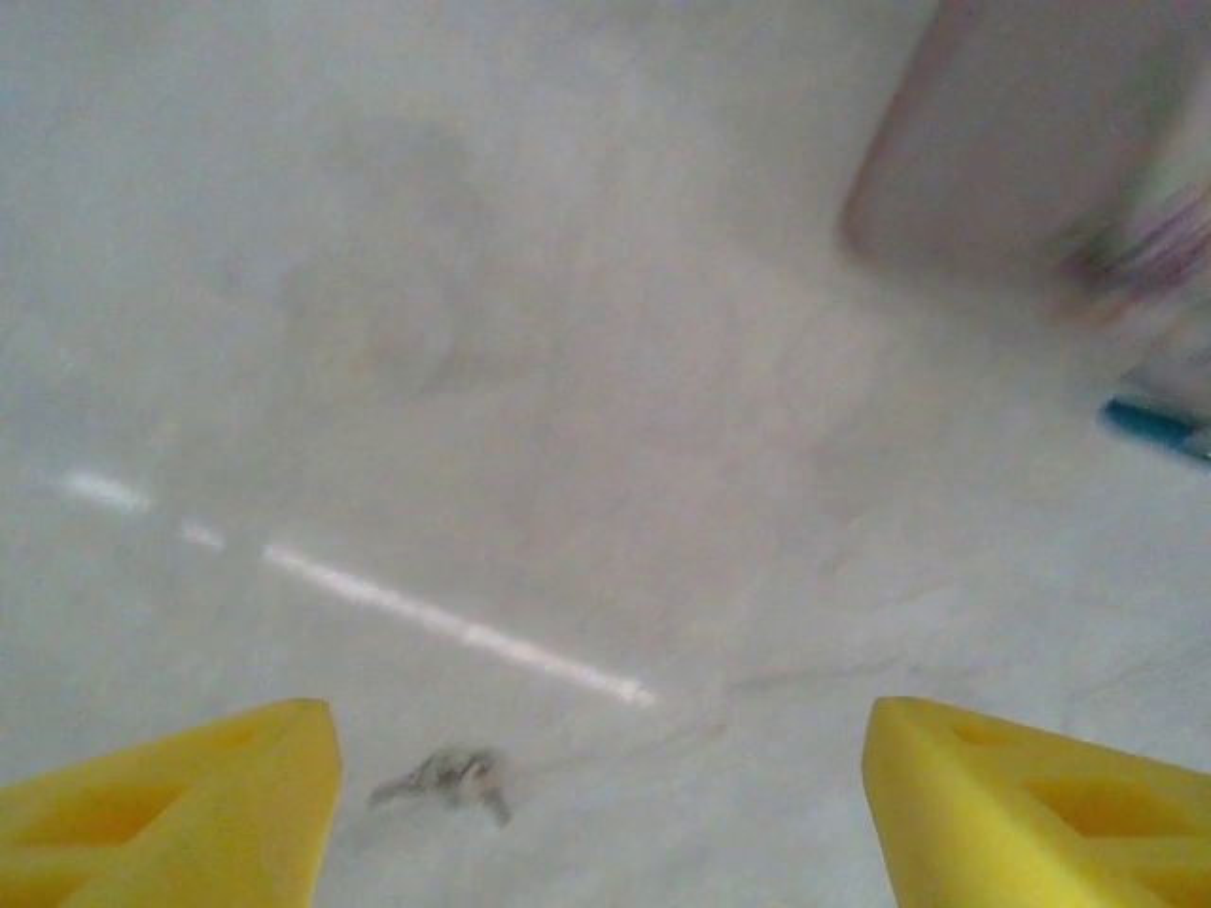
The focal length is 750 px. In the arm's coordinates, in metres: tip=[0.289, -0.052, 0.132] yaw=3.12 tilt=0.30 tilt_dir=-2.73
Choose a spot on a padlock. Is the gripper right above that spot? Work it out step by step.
Padlock: at (1155, 424)
Going straight down, the gripper lands at: (477, 453)
Offset right in the picture ≈ 0.197 m
Offset up in the picture ≈ 0.000 m
Picture right, in the arm's axes = (cos(yaw), sin(yaw)) = (cos(3.12), sin(3.12)) = (-1.000, 0.022)
Picture up, in the arm's axes = (-sin(yaw), cos(yaw)) = (-0.022, -1.000)
Move = offset right · picture right + offset up · picture up = 0.197 · (-1.000, 0.022) + 0.000 · (-0.022, -1.000) = (-0.197, 0.004) m
Goal = tip + move = (0.289, -0.052) + (-0.197, 0.004) = (0.092, -0.048) m
Distance to move = √((-0.197)² + 0.004²) = 0.197 m
Lined up (within 0.02 m)? 0.197 ≥ 0.02, so no
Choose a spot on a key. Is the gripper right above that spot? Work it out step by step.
Key: at (445, 778)
Going straight down, the gripper lands at: (477, 453)
Offset right in the picture ≈ -0.016 m
Offset up in the picture ≈ -0.108 m
Picture right, in the arm's axes = (cos(yaw), sin(yaw)) = (cos(3.12), sin(3.12)) = (-1.000, 0.022)
Picture up, in the arm's axes = (-sin(yaw), cos(yaw)) = (-0.022, -1.000)
Move = offset right · picture right + offset up · picture up = -0.016 · (-1.000, 0.022) + (-0.108) · (-0.022, -1.000) = (0.018, 0.108) m
Goal = tip + move = (0.289, -0.052) + (0.018, 0.108) = (0.307, 0.056) m
Distance to move = √(0.018² + 0.108²) = 0.109 m
Lined up (within 0.02 m)? 0.109 ≥ 0.02, so no
